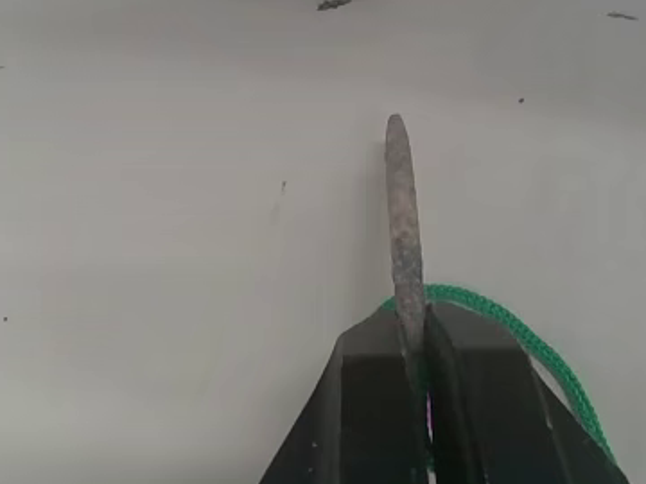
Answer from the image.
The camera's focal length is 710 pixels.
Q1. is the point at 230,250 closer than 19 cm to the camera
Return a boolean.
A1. True

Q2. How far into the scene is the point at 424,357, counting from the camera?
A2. 8 cm.

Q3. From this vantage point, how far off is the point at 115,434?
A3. 10 cm.

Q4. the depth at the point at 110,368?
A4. 11 cm.

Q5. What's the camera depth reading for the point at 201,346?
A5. 11 cm.

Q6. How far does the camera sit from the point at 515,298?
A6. 11 cm.

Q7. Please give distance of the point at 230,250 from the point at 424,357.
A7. 4 cm.

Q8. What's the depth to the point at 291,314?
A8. 11 cm.

